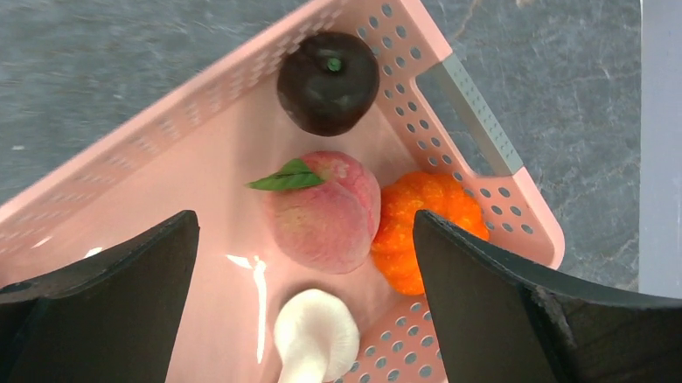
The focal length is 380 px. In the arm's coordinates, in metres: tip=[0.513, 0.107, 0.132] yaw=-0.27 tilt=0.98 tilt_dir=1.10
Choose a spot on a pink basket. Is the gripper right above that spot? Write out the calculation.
Pink basket: pixel (214, 135)
Where the gripper would land: (275, 211)
Gap right in the picture: about -0.030 m
Gap up in the picture: about 0.049 m
Picture right, in the arm's axes = (cos(yaw), sin(yaw)) = (cos(-0.27), sin(-0.27)) = (0.964, -0.267)
Picture up, in the arm's axes = (-sin(yaw), cos(yaw)) = (0.267, 0.964)
Move = gap right * picture right + gap up * picture up = -0.030 * (0.964, -0.267) + 0.049 * (0.267, 0.964) = (-0.016, 0.055) m
New position = tip + move = (0.513, 0.107) + (-0.016, 0.055) = (0.497, 0.162) m
Distance to move = sqrt((-0.016)^2 + 0.055^2) = 0.057 m
Lined up (within 0.02 m)? 0.057 >= 0.02, so no
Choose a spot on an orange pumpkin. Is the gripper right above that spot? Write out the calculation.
Orange pumpkin: pixel (423, 191)
Where the gripper would land: (275, 211)
Gap right in the picture: about 0.096 m
Gap up in the picture: about 0.012 m
Picture right, in the arm's axes = (cos(yaw), sin(yaw)) = (cos(-0.27), sin(-0.27)) = (0.964, -0.267)
Picture up, in the arm's axes = (-sin(yaw), cos(yaw)) = (0.267, 0.964)
Move = gap right * picture right + gap up * picture up = 0.096 * (0.964, -0.267) + 0.012 * (0.267, 0.964) = (0.096, -0.014) m
New position = tip + move = (0.513, 0.107) + (0.096, -0.014) = (0.609, 0.093) m
Distance to move = sqrt(0.096^2 + (-0.014)^2) = 0.097 m
Lined up (within 0.02 m)? 0.097 >= 0.02, so no
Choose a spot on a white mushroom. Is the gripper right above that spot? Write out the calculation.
White mushroom: pixel (317, 334)
Where the gripper would land: (275, 211)
Gap right in the picture: about 0.035 m
Gap up in the picture: about -0.082 m
Picture right, in the arm's axes = (cos(yaw), sin(yaw)) = (cos(-0.27), sin(-0.27)) = (0.964, -0.267)
Picture up, in the arm's axes = (-sin(yaw), cos(yaw)) = (0.267, 0.964)
Move = gap right * picture right + gap up * picture up = 0.035 * (0.964, -0.267) + (-0.082) * (0.267, 0.964) = (0.012, -0.088) m
New position = tip + move = (0.513, 0.107) + (0.012, -0.088) = (0.525, 0.019) m
Distance to move = sqrt(0.012^2 + (-0.088)^2) = 0.089 m
Lined up (within 0.02 m)? 0.089 >= 0.02, so no
